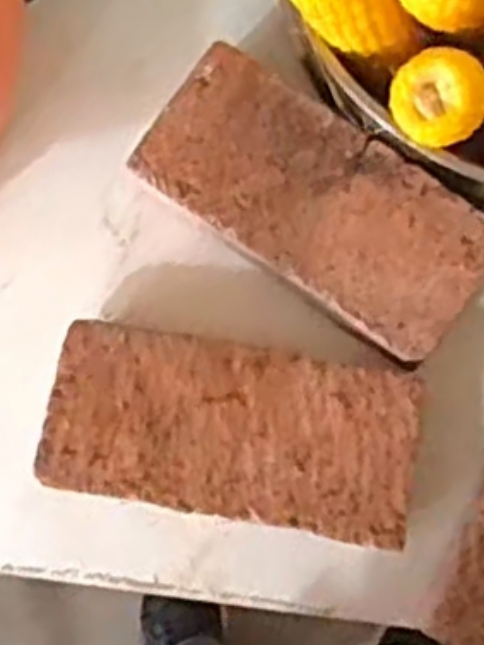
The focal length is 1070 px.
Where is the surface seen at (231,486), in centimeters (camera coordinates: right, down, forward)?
(-0.6, 9.5, 64.1)

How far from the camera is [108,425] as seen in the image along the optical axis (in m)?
0.649

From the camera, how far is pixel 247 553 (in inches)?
26.79

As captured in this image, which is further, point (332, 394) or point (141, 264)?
point (141, 264)

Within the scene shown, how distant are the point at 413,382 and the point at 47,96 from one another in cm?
32.6

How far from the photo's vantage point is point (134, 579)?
681 mm

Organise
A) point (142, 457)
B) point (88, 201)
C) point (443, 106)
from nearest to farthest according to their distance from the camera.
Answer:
1. point (443, 106)
2. point (142, 457)
3. point (88, 201)

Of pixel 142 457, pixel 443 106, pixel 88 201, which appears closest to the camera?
pixel 443 106

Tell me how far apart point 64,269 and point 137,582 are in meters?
0.204

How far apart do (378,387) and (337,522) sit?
0.269 feet

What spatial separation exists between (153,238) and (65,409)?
5.15 inches

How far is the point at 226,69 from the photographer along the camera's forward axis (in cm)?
67.1

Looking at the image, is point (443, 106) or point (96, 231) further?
point (96, 231)

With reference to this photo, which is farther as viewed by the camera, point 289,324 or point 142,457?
point 289,324

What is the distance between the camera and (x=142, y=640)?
1440mm

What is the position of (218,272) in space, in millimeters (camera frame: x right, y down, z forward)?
(-16, -33, 714)

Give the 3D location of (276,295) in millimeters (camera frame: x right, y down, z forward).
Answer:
(23, -18, 713)

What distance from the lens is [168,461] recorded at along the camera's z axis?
2.112ft

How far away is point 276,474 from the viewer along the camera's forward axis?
0.642 m

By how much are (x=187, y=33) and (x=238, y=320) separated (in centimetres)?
20.6

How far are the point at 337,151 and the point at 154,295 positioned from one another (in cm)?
15.7

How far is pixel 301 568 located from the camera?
68.1 cm

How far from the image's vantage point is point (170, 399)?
0.651m
